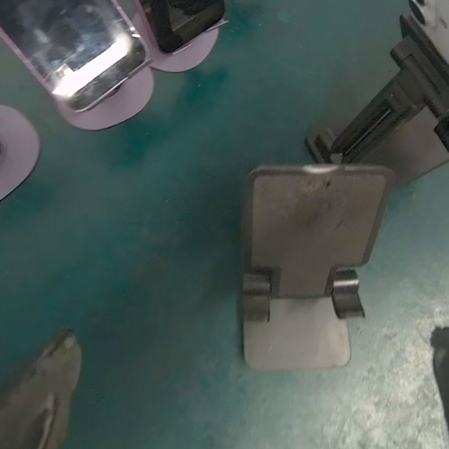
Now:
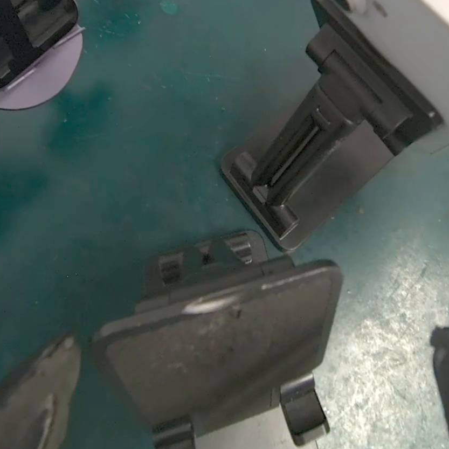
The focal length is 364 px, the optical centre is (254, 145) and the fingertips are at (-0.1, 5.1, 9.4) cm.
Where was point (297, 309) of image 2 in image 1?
[361, 197]
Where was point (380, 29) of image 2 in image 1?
[442, 37]
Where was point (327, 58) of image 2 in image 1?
[404, 59]
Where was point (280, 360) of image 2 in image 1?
[341, 244]
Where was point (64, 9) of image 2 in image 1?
[216, 7]
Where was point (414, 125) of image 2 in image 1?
out of view
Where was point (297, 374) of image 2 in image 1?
[348, 275]
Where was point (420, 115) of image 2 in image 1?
out of view
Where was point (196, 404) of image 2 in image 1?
[282, 260]
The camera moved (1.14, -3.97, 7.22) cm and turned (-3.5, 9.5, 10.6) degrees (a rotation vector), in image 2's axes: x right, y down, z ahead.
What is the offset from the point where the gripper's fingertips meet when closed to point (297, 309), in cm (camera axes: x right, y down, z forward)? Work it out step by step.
Match in image 1: (361, 197)
Lens distortion: small
With the camera's turn undone = (361, 197) rotated by (3.5, -9.5, -10.6) degrees = (303, 159)
Disparity in y = 159 - 309 = -150 px
Pixels from centre = 159 - 145 = 14 px
Depth = (focal length · move down - pixels from centre · move ahead) / disparity = (364 · (-3.97) - 14 · 7.22) / (-150) = (-1445.08 - 101.08) / (-150) = -1546.16 / (-150) = 10.3 cm
Right of the camera ≈ 1.2 cm
Down from the camera ≈ 4.4 cm
From the fingertips = (right, down, depth) - fingertips = (1.2, 4.4, 10.3) - (-0.1, 5.1, 9.4) = (1.3, -0.7, 0.9) cm
Between the fingers? maybe
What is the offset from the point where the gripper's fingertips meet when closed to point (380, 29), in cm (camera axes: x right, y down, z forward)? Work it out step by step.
Match in image 1: (442, 37)
Lens distortion: small
With the camera's turn undone = (442, 37) rotated by (3.5, -9.5, -10.6) degrees = (351, -6)
Disparity in y = -6 - 29 = -35 px
Pixels from centre = -6 - 145 = -151 px
Depth = (focal length · move down - pixels from centre · move ahead) / disparity = (364 · (-3.97) - (-151) · 7.22) / (-35) = (-1445.08 - (-1090.22)) / (-35) = -354.86 / (-35) = 10.1 cm
Right of the camera ≈ 3.5 cm
Down from the camera ≈ -3.0 cm
From the fingertips = (right, down, depth) - fingertips = (3.5, -3.0, 10.1) - (-0.1, 5.1, 9.4) = (3.6, -8.1, 0.7) cm
Between the fingers? no
